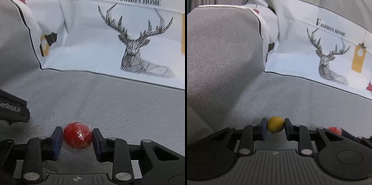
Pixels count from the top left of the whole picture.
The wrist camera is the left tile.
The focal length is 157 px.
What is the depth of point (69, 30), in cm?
38.6
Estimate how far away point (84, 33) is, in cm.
37.9
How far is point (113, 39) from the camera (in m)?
0.368
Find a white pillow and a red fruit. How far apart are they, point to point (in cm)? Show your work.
White pillow: at (142, 38), depth ≈ 34.6 cm
Red fruit: at (77, 137), depth ≈ 13.7 cm
Difference across the image ≈ 23.9 cm
Depth difference = 34.6 - 13.7 = 20.9 cm
Total distance = √(difference across the image² + depth difference²) = √(23.9² + 20.9²) = 31.7 cm
